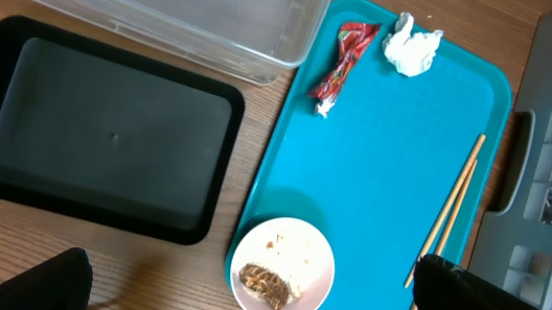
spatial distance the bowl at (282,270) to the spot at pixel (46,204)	11in
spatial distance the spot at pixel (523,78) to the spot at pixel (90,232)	25in
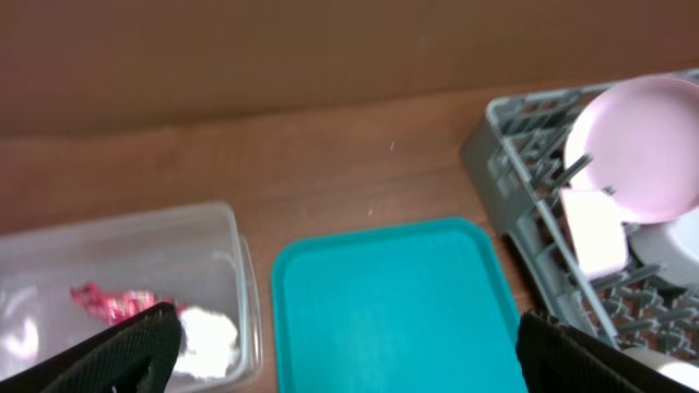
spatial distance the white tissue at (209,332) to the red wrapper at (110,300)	5in
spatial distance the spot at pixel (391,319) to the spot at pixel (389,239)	4in
